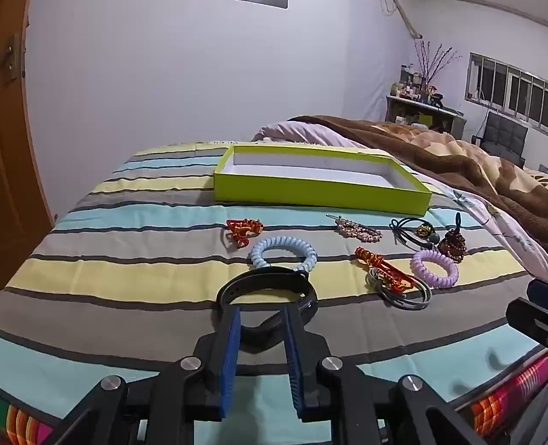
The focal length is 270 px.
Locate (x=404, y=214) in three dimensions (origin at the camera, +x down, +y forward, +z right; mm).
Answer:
(-13, 320, 171)

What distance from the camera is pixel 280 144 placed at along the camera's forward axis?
564mm

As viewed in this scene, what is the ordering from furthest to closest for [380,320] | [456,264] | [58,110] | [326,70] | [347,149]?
[326,70], [58,110], [347,149], [456,264], [380,320]

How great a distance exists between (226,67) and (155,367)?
151.2 cm

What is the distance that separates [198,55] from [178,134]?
17.88 inches

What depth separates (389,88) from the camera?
7.251ft

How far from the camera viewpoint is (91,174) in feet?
3.605

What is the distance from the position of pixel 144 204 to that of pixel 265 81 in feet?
4.738

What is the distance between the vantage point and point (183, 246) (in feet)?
0.763

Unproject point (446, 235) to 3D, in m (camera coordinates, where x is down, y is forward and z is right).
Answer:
(0.011, 0.261, 0.200)

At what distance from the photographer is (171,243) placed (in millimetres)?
236

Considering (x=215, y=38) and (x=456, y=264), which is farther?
(x=215, y=38)

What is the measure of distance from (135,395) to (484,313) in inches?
10.05

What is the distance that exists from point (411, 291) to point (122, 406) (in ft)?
0.699

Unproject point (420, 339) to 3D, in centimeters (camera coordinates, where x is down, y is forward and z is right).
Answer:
(7.8, 15.1, 10.3)

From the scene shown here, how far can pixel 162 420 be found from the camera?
0.157 feet

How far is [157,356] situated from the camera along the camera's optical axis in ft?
0.430

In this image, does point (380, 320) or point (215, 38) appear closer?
point (380, 320)

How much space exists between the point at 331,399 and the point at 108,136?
4.589ft

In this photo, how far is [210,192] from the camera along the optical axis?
1.104ft

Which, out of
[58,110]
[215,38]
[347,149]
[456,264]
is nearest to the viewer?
[456,264]

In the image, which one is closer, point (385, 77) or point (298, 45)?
point (298, 45)

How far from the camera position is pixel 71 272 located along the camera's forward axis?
183 mm
